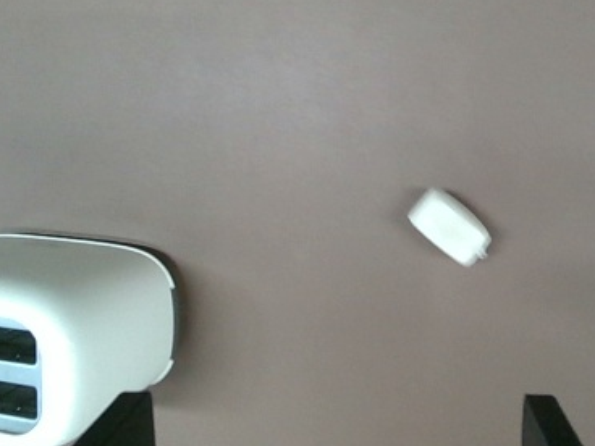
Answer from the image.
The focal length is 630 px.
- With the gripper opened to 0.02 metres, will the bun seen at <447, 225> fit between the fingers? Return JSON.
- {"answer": false}
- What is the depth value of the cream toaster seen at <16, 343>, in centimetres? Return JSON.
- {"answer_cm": 47.1}
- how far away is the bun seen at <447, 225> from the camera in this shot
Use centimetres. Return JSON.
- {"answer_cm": 51.3}
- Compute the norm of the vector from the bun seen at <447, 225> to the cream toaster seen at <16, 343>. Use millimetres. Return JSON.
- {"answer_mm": 344}
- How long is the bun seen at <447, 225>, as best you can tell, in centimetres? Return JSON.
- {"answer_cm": 7.2}
